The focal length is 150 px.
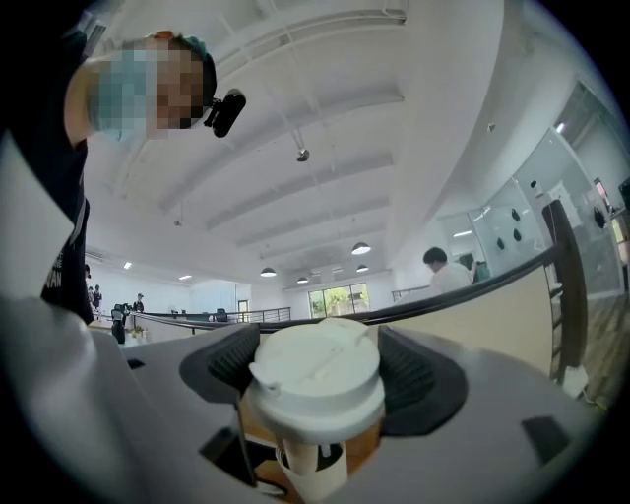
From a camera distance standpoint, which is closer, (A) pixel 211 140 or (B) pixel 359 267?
(A) pixel 211 140

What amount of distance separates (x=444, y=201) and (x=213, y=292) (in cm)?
810.8

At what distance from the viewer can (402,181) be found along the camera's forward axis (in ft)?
9.240

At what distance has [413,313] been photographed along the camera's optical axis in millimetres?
410

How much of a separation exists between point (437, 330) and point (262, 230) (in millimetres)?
4960

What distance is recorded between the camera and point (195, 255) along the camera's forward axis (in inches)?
165.25

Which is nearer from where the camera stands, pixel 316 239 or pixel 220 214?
pixel 220 214

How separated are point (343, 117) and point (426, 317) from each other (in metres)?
2.800

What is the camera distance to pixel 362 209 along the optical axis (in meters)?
4.179

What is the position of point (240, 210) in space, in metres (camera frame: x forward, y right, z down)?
(3.681, -2.085, -1.156)

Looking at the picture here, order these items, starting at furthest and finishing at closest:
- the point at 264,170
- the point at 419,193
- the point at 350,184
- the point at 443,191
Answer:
1. the point at 350,184
2. the point at 264,170
3. the point at 419,193
4. the point at 443,191

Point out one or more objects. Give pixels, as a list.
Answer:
- white lid (318,375)

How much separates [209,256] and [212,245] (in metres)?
0.399

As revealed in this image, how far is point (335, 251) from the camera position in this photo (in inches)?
236.36

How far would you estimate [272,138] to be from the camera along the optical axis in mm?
2084

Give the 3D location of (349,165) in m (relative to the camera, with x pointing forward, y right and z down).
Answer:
(2.936, 0.708, -1.902)

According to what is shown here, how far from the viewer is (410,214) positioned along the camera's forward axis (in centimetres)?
289.8

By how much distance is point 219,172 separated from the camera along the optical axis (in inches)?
98.02
